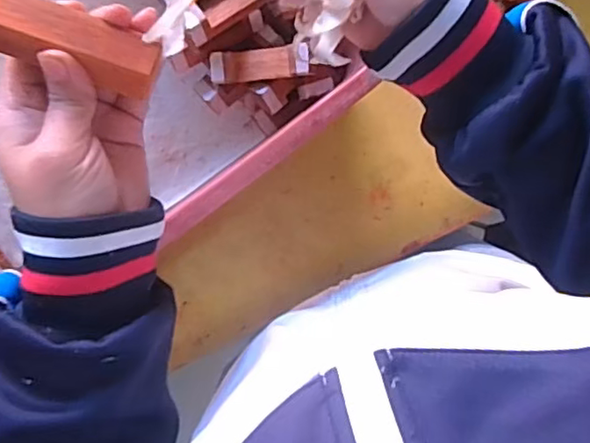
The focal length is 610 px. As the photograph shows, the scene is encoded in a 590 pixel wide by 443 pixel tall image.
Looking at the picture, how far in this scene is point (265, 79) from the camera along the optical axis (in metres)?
0.46

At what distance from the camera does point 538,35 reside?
10.77 inches

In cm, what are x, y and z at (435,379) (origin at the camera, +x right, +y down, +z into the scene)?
(5.4, 5.9, 23.9)

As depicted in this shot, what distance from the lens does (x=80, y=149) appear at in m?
0.27

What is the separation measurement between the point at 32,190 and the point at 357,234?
14.41 inches

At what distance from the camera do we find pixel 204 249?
1.899ft

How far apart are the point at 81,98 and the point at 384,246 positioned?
14.89 inches

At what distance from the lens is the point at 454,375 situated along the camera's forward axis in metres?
0.24

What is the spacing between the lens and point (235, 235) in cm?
58.0

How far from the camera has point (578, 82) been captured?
274 millimetres

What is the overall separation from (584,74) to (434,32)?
74mm

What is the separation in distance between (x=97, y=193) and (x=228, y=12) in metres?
0.22

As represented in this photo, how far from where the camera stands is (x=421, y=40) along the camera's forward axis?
10.77 inches

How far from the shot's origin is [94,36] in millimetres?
269

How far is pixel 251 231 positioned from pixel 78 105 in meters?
0.32

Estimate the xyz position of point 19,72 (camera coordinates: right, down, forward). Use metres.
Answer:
(-0.129, -0.071, 0.282)

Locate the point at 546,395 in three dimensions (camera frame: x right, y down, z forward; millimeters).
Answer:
(88, 59, 216)
